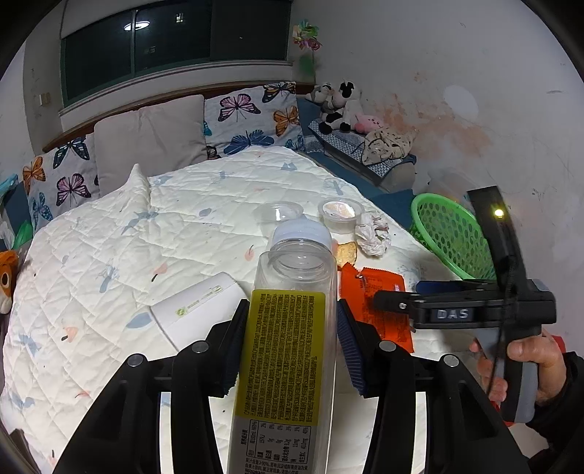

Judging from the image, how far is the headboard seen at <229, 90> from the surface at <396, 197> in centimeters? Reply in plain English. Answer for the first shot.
The headboard seen at <229, 90> and the surface at <396, 197> are 104.2 cm apart.
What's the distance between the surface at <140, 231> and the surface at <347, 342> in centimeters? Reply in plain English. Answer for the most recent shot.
The distance separating the surface at <140, 231> and the surface at <347, 342> is roughly 34.8 cm.
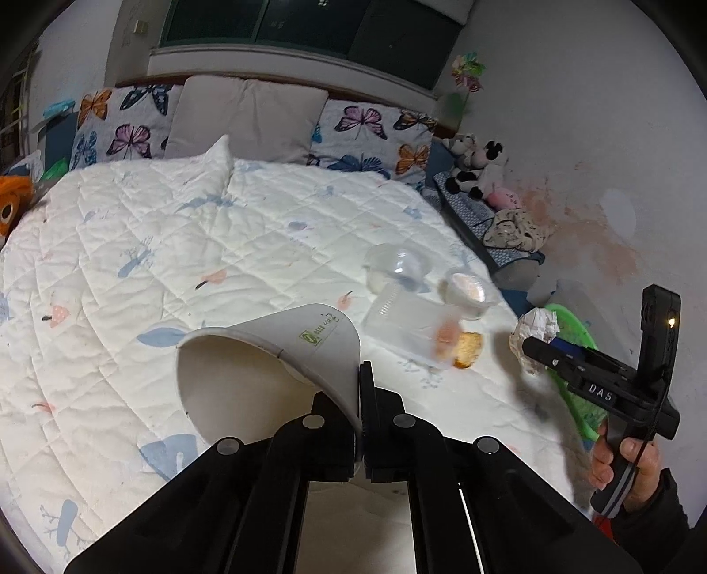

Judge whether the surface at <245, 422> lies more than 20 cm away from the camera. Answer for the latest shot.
No.
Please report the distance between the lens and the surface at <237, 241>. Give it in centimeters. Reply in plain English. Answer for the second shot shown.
Measured from the camera, the surface at <237, 241> is 26.6 cm away.
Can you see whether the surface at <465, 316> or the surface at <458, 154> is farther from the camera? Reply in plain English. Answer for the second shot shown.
Of the pair the surface at <465, 316> and the surface at <458, 154>, the one farther out is the surface at <458, 154>.
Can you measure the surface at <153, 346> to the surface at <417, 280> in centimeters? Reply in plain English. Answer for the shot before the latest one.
Going straight from the surface at <153, 346> to the surface at <417, 280> covers 34.1 cm.
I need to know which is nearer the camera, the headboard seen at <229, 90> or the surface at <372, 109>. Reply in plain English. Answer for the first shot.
Measured from the camera, the closer of the headboard seen at <229, 90> and the surface at <372, 109> is the headboard seen at <229, 90>.
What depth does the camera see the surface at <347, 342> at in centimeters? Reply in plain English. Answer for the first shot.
The surface at <347, 342> sits 9.1 cm from the camera.
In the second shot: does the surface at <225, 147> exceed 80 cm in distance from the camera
No.
